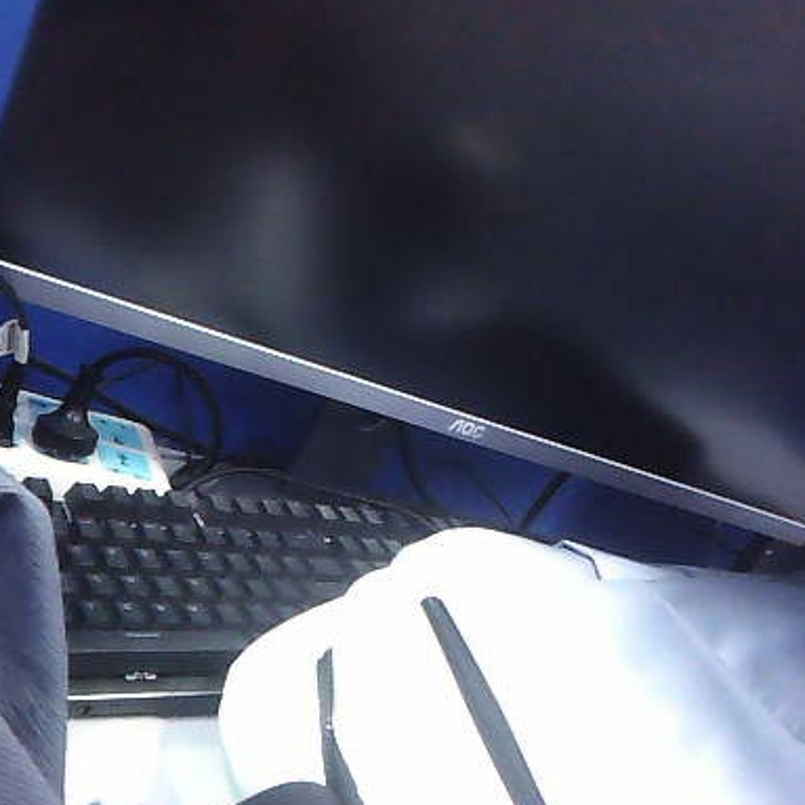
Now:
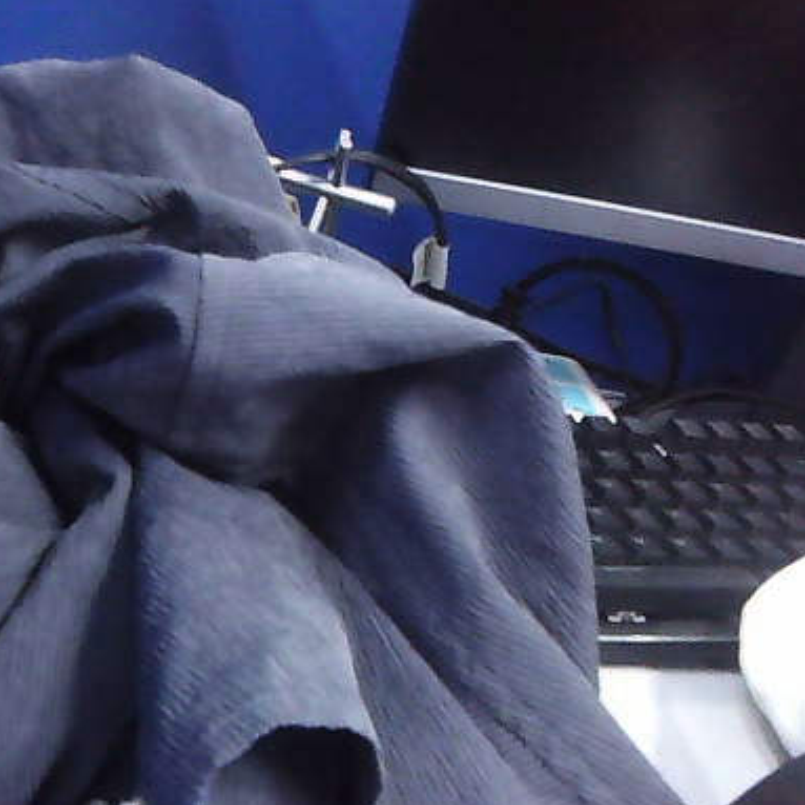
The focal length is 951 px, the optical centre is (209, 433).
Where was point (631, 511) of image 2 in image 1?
[159, 580]
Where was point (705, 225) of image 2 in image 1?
[240, 343]
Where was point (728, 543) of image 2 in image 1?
[230, 609]
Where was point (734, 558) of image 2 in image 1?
[232, 622]
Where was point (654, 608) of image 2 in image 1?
[164, 668]
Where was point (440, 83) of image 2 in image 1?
[25, 189]
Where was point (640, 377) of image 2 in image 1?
[199, 441]
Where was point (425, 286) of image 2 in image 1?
[8, 361]
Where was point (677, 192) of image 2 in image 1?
[219, 312]
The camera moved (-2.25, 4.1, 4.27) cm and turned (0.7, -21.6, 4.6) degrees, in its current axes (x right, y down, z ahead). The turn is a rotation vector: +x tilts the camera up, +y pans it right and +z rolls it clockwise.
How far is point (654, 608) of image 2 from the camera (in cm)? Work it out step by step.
Same point in image 1: (164, 668)
Lens distortion: small
Corrected for the turn = (164, 668) rotated by (-0.7, 21.6, -4.6) degrees = (556, 683)
Parallax in x = 556 - 654 = -98 px
Pixels from centre = 556 - 209 = 347 px
Depth = (focal length * move right - pixels from centre * move ahead) / parallax = (951 * (-2.25) - 347 * 4.27) / (-98) = (-2139.75 - 1481.69) / (-98) = -3621.44 / (-98) = 37.0 cm
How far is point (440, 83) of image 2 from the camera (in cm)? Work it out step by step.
Same point in image 1: (25, 189)
Lens distortion: small
Corrected for the turn = (25, 189) rotated by (-0.7, 21.6, -4.6) degrees = (369, 204)
Parallax in y = 204 - 83 = 121 px
Pixels from centre = 204 - 433 = -229 px
Depth = (focal length * move down - pixels from centre * move ahead) / parallax = (951 * 4.1 - (-229) * 4.27) / 121 = (3899.1 - (-977.83)) / 121 = 4876.93 / 121 = 40.3 cm
